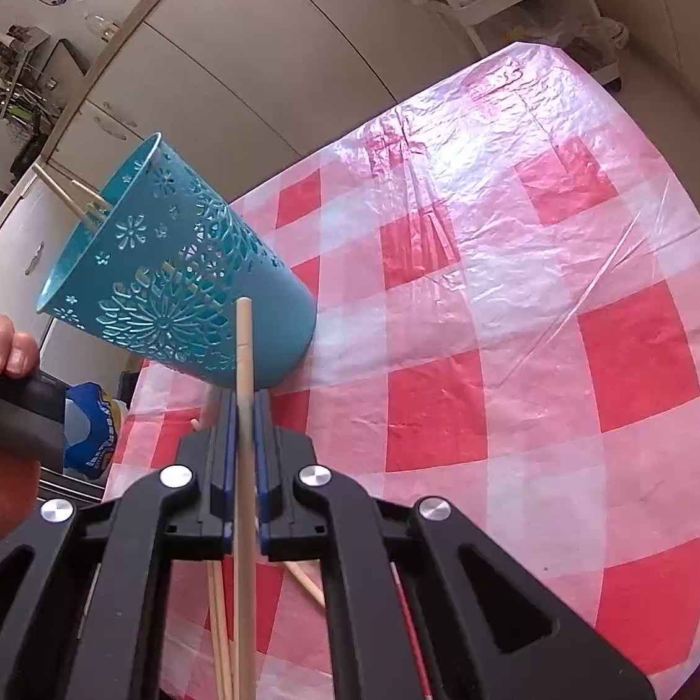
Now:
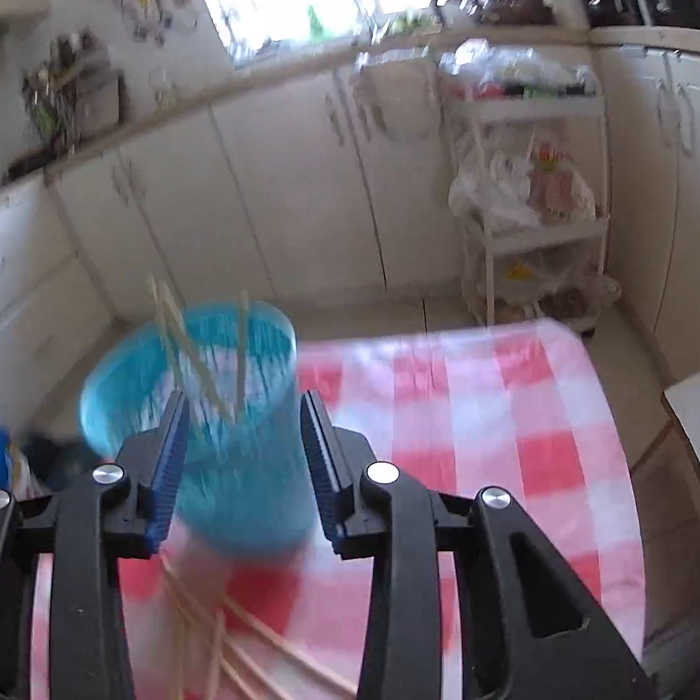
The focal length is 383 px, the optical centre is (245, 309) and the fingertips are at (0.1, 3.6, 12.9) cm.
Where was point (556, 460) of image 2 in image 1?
[570, 175]
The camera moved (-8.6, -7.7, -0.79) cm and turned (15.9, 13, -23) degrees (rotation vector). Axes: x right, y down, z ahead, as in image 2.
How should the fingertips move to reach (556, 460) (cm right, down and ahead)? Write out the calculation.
In image 1: (570, 175)
Lens distortion: too large to triangulate
Depth by eye ≈ 20.8 cm
Right of the camera ≈ 24.5 cm
Down from the camera ≈ 11.9 cm
From the fingertips = (right, down, depth) − fingertips = (24.5, 11.9, 20.8) − (0.1, 3.6, 12.9) = (24.4, 8.3, 7.9) cm
Would the fingertips close on that exact spot? no
